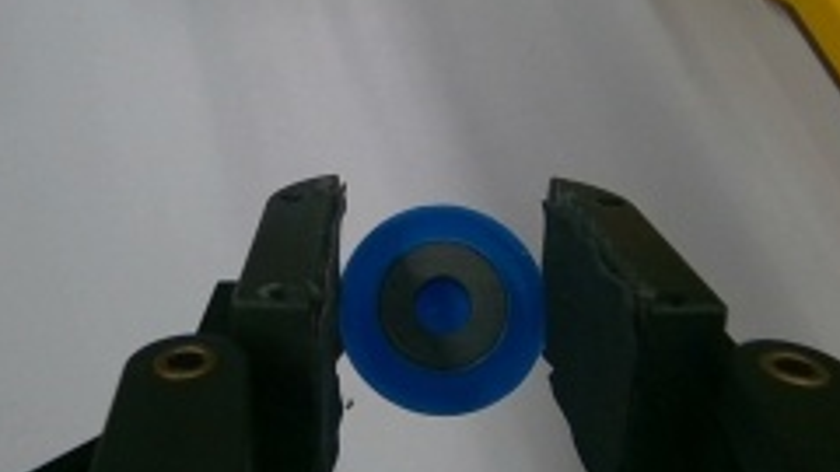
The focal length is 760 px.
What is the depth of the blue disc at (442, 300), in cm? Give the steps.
True span ≈ 2.4 cm
Edge pixels: (442, 208), (442, 414)
Span in the image = 414 − 208 = 206 px
Distance = focal length × true span ÷ span in the image = 760 × 2.4 ÷ 206 = 8.9 cm
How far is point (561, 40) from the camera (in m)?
0.25
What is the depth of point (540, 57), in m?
0.25
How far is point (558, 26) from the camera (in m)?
0.25
